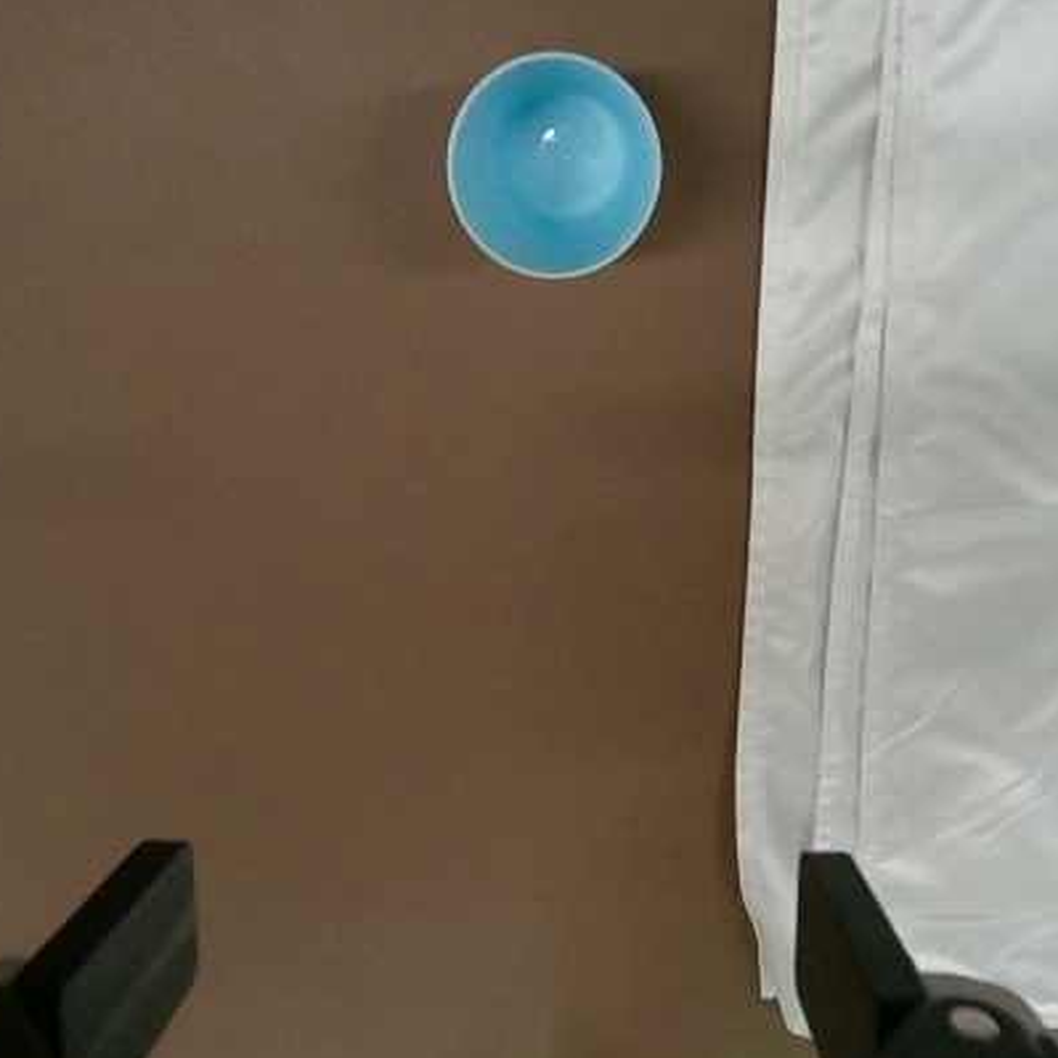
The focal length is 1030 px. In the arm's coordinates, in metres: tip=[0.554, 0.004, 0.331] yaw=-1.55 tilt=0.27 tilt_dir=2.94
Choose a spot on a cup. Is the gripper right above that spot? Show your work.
Cup: at (555, 160)
Going straight down, the gripper lands at: (582, 399)
Gap right in the picture ≈ -0.010 m
Gap up in the picture ≈ 0.105 m
Picture right, in the arm's axes = (cos(yaw), sin(yaw)) = (cos(-1.55), sin(-1.55)) = (0.021, -1.000)
Picture up, in the arm's axes = (-sin(yaw), cos(yaw)) = (1.000, 0.021)
Move = gap right × picture right + gap up × picture up = -0.010 × (0.021, -1.000) + 0.105 × (1.000, 0.021) = (0.105, 0.012) m
Goal = tip + move = (0.554, 0.004) + (0.105, 0.012) = (0.659, 0.016) m
Distance to move = √(0.105² + 0.012²) = 0.106 m
Lined up (within 0.02 m)? 0.106 ≥ 0.02, so no
